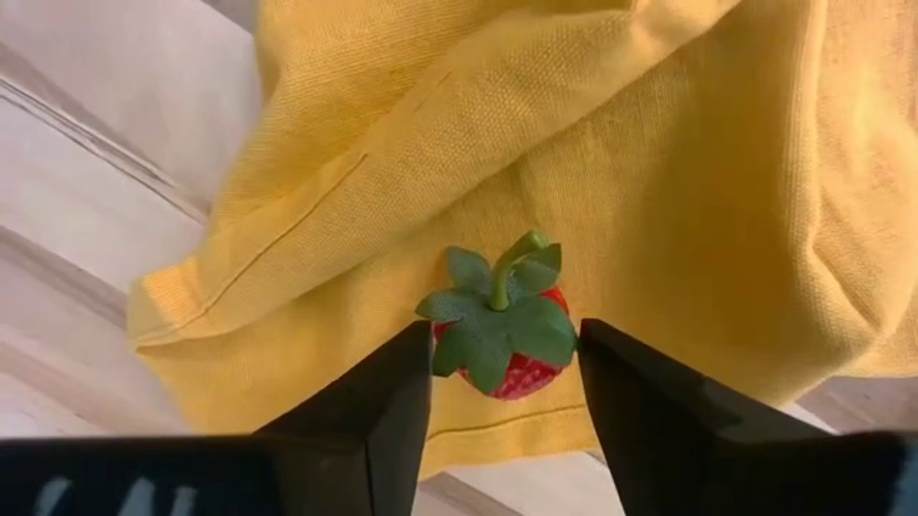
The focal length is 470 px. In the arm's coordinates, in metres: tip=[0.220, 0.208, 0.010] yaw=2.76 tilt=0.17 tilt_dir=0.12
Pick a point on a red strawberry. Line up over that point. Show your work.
Red strawberry: at (505, 344)
Spot straight below the gripper: (511, 337)
Gap right in the image ≈ -0.001 m
Gap up in the image ≈ 0.000 m
Image right, in the arm's axes = (cos(yaw), sin(yaw)) = (cos(2.76), sin(2.76)) = (-0.928, 0.372)
Image up, in the arm's axes = (-sin(yaw), cos(yaw)) = (-0.372, -0.928)
Move = gap right * image right + gap up * image up = -0.001 * (-0.928, 0.372) + 0.000 * (-0.372, -0.928) = (0.001, 0.000) m
Goal = tip + move = (0.220, 0.208) + (0.001, 0.000) = (0.221, 0.208) m
Length of the move = sqrt(0.001^2 + 0.000^2) = 0.001 m
Lined up before moving (within 0.02 m)? 0.001 < 0.02, so yes
